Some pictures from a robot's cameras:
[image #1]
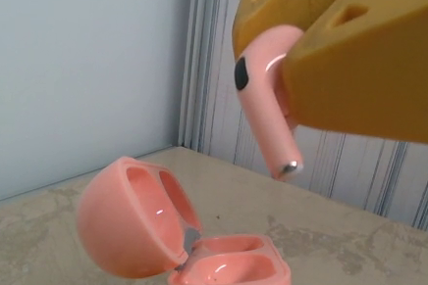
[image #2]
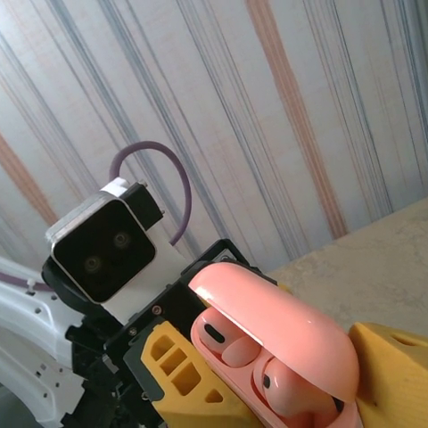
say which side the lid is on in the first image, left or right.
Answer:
left
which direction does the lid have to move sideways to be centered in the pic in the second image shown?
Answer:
left
